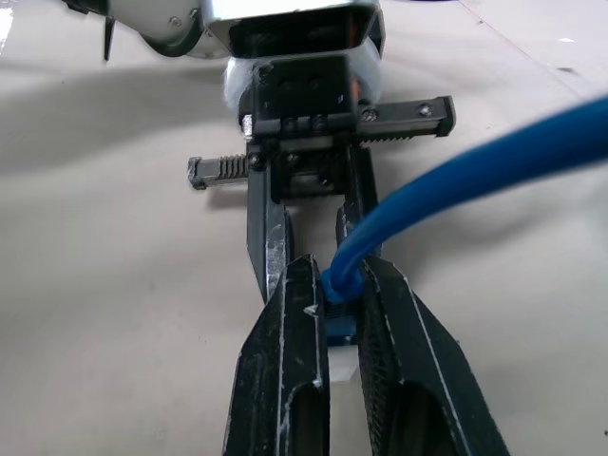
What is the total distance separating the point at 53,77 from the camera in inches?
8.66

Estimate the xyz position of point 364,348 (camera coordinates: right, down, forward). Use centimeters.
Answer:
(1.3, 2.4, 7.5)

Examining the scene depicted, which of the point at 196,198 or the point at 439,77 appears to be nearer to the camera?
the point at 196,198

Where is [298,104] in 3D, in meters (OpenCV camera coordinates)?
(0.000, -0.040, 0.122)

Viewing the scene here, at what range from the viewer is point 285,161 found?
136mm

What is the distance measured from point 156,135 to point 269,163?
85 millimetres

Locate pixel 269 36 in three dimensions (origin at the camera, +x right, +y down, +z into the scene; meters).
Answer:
(-0.009, -0.058, 0.114)

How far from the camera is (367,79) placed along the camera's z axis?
0.140 metres

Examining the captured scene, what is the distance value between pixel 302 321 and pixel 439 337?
0.024 meters

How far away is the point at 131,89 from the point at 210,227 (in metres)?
0.118

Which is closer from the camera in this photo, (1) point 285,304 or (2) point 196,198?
(1) point 285,304

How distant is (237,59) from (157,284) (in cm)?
8.4

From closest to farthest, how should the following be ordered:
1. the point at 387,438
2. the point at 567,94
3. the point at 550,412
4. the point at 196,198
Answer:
1. the point at 387,438
2. the point at 550,412
3. the point at 196,198
4. the point at 567,94

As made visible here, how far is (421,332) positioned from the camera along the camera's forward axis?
0.214 ft

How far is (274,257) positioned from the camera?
120 mm

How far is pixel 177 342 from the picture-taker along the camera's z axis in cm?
12.4

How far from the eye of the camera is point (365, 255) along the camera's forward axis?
65 mm

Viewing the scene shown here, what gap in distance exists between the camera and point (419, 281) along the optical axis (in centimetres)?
13.3

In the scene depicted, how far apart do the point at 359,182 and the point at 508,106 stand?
0.129 metres

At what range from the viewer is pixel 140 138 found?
0.186 meters

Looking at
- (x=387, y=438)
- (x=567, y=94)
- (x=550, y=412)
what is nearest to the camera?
(x=387, y=438)

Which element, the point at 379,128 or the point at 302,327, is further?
the point at 379,128

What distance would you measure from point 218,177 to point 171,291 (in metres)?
0.047
